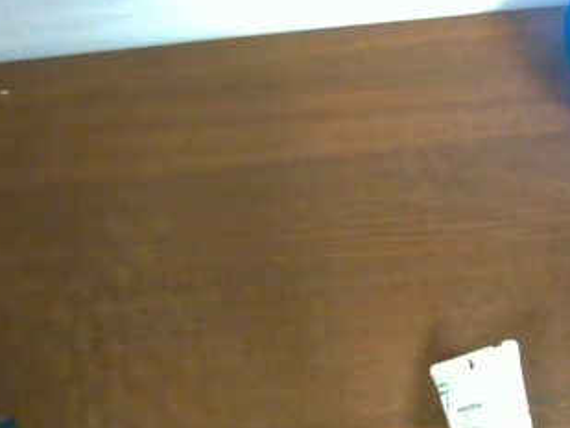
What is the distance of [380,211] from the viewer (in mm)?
525

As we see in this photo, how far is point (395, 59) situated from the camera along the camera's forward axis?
59.6 cm

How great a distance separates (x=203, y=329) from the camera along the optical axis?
1.628 ft

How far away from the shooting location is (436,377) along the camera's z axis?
443mm

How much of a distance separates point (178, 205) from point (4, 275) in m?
0.162

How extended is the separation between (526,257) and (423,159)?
0.127m

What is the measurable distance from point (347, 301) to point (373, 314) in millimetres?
24

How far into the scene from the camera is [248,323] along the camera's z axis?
1.619 ft

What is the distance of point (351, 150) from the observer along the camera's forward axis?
21.86 inches

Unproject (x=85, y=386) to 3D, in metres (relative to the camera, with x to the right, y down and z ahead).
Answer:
(-0.159, 0.139, 0.487)

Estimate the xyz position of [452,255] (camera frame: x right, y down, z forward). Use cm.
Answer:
(14.3, 3.5, 49.9)

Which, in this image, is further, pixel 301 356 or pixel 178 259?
pixel 178 259

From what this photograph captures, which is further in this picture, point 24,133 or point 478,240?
point 24,133

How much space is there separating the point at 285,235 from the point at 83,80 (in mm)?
274

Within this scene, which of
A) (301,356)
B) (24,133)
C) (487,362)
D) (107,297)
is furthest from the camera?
(24,133)

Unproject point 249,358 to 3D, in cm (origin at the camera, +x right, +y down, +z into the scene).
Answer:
(-2.8, 11.7, 48.1)

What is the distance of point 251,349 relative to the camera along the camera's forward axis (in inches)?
19.04

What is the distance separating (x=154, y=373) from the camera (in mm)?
485

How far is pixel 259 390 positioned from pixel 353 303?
10.3cm

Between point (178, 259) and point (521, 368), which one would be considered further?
point (178, 259)

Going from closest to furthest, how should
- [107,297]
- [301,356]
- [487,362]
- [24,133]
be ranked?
[487,362], [301,356], [107,297], [24,133]

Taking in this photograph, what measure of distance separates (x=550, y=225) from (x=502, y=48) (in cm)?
19.5

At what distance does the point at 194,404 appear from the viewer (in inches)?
18.48
